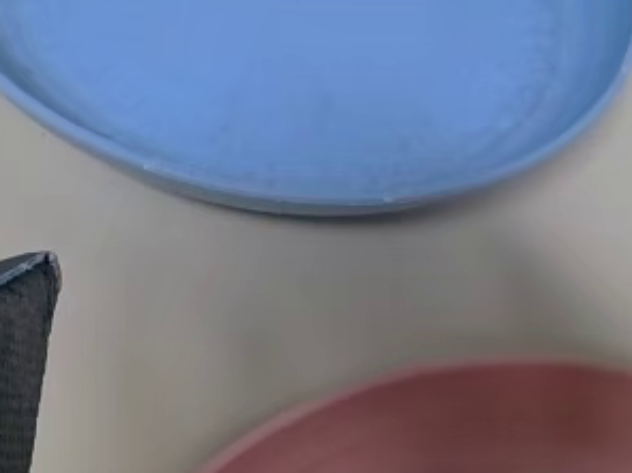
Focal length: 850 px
When you look at this picture and think about how far things are from the camera, which would you say is nearer, the spot at pixel (313,54) or the spot at pixel (465,330)? The spot at pixel (465,330)
Which one is closer to the lens, the spot at pixel (386,165) or the spot at pixel (292,459), in this image? The spot at pixel (292,459)
What's the z-distance of the spot at pixel (558,16) from the camera in millimetres? Roughly is fine. ~245 millimeters
From this vantage point, how far off is the spot at pixel (95,131) in millimetres? Roughly is fine. ~197 millimeters
Depth to the spot at pixel (538,112), please. I need it in millimetres. Roughly is fine. ~222 millimeters
What's the as-the-crow-flies distance from the spot at pixel (538,112) to the spot at pixel (558,16) in millimetres? Roughly is fine. ~40 millimeters
How far is the spot at pixel (465,330) away from the spot at pixel (313,54) in millimetres? Roughly is fine. ~86 millimeters
